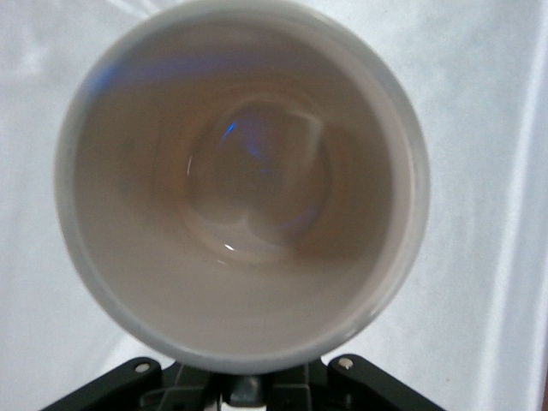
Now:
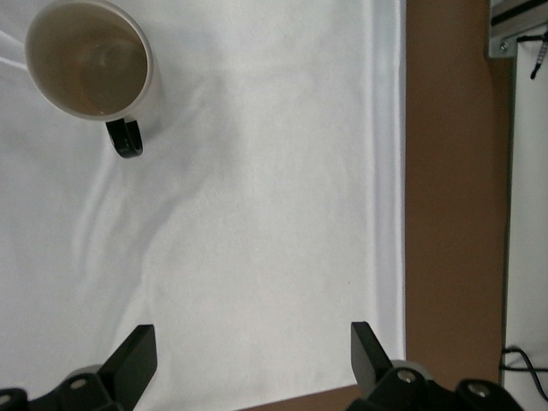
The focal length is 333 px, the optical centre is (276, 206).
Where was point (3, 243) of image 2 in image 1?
[5, 198]
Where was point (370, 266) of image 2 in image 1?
[484, 363]
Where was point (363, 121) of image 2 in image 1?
[511, 150]
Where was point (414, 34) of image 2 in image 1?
out of view
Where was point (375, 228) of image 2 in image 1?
[502, 306]
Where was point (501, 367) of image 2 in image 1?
out of view
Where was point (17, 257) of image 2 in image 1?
[15, 220]
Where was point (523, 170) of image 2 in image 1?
out of view
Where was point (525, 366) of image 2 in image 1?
out of view
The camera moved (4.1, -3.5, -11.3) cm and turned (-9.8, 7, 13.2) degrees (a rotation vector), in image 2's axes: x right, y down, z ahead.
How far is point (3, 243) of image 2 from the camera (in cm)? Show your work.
Same point in image 1: (5, 198)
Lens distortion: small
Without the rotation = (5, 198) rotated by (9.8, -7, -13.2) degrees = (-72, 212)
Parallax in x = -72 - 3 = -75 px
Pixels from centre = -72 - 276 = -348 px
Depth = (focal length · move right - pixels from centre · move ahead) / parallax = (333 · 4.1 - (-348) · (-11.3)) / (-75) = (1365.3 - 3932.4) / (-75) = -2567.1 / (-75) = 34.2 cm
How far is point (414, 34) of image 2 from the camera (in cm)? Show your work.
Same point in image 1: out of view, so can't triangulate
Depth by eye ≈ 39.9 cm
